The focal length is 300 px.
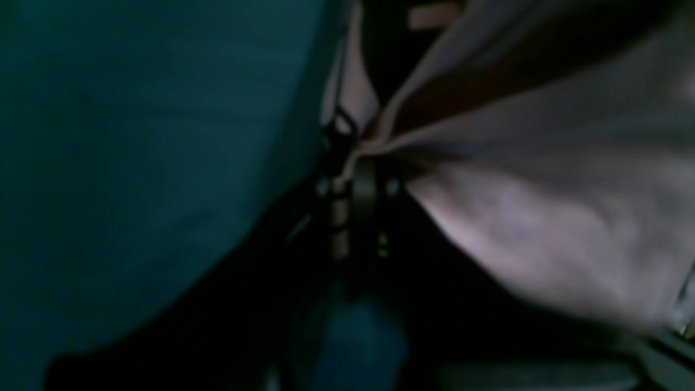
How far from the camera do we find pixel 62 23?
0.089m

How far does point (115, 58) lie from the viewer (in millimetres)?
94

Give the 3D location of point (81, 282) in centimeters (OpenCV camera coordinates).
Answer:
(-10.0, 3.1, 10.7)

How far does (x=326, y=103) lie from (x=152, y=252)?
0.278ft

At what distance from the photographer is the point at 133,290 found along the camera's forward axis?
0.365ft

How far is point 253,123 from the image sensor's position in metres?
0.106

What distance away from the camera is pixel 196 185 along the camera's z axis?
107mm

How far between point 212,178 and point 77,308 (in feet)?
0.233

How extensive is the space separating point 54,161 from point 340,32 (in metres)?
0.107

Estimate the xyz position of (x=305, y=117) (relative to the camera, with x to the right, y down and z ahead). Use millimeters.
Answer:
(-17, -30, 108)

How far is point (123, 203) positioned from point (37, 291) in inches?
1.82

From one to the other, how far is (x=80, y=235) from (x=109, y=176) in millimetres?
24

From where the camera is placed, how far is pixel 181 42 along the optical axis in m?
0.096

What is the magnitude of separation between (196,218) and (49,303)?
0.205 feet

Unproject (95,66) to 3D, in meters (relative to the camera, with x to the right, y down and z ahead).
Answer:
(-0.083, -0.043, 0.093)

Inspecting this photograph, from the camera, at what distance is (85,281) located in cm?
10.7

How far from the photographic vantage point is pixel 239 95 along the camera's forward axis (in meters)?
0.103

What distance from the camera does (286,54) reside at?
10.3 centimetres
